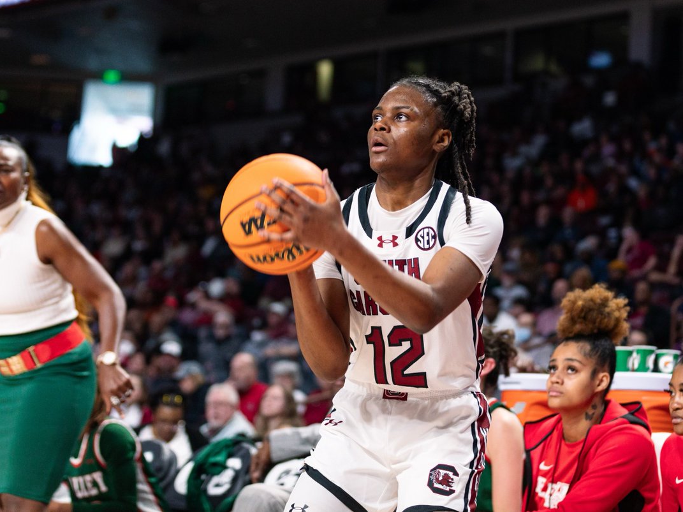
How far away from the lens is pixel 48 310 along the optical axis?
3.70 meters

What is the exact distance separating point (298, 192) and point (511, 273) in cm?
853

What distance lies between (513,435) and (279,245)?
171cm

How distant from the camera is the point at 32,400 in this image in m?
3.53

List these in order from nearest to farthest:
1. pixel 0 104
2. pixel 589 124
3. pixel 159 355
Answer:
pixel 159 355 → pixel 589 124 → pixel 0 104

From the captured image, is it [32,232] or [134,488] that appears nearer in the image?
[32,232]

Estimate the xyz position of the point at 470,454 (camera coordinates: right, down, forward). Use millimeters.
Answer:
(361, 555, 2531)

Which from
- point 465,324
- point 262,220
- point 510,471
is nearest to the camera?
point 262,220

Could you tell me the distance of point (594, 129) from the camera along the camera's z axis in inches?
523

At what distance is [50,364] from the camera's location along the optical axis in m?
3.61

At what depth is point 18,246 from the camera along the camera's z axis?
3726 mm

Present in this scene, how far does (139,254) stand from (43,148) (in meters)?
7.65

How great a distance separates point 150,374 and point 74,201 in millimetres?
10002

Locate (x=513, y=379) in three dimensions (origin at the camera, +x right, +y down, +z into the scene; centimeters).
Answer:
(87, 62, 458)

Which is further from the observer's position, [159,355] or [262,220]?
[159,355]

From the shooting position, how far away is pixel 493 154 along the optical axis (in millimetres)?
13874

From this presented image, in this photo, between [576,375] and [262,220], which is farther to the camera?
[576,375]

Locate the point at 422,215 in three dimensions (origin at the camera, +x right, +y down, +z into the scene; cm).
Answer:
(24, -12, 265)

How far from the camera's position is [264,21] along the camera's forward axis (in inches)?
689

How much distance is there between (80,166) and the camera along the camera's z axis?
21804 millimetres

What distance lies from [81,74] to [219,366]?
14.1 metres

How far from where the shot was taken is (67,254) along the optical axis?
3725mm

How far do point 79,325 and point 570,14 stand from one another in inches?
528
